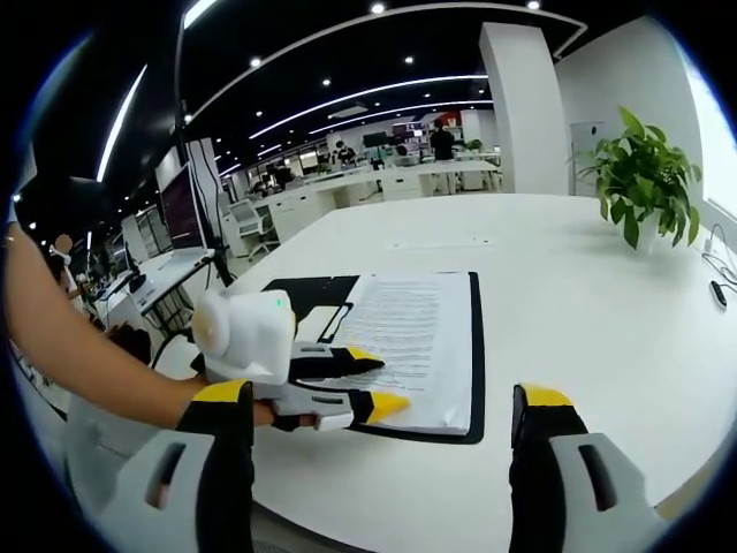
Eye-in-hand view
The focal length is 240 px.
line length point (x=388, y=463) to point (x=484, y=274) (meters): 0.355
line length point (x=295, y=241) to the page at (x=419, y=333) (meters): 0.700
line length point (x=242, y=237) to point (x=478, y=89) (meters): 6.419
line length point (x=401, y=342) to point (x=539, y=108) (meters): 2.899
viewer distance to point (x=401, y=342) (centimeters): 30.2
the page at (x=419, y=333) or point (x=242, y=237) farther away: point (x=242, y=237)
